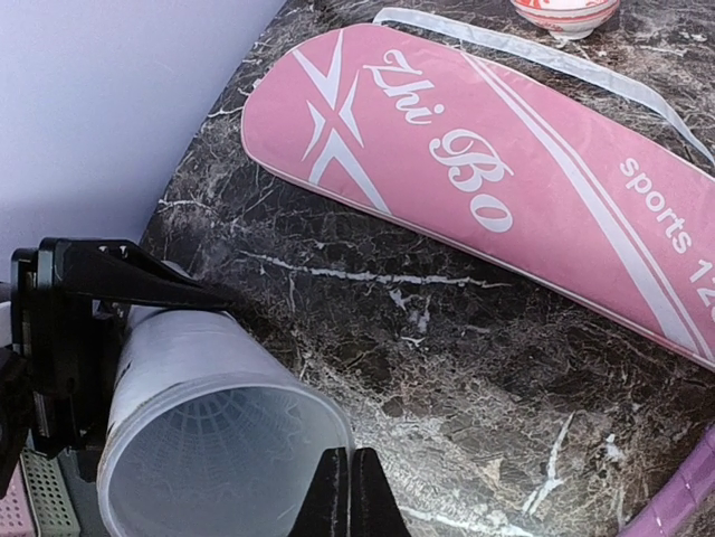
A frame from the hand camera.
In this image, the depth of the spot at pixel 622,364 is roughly 19.2 centimeters.
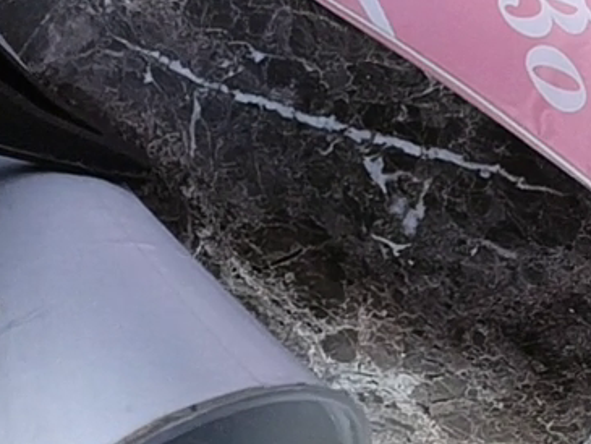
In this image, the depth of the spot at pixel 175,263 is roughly 10.5 centimeters.
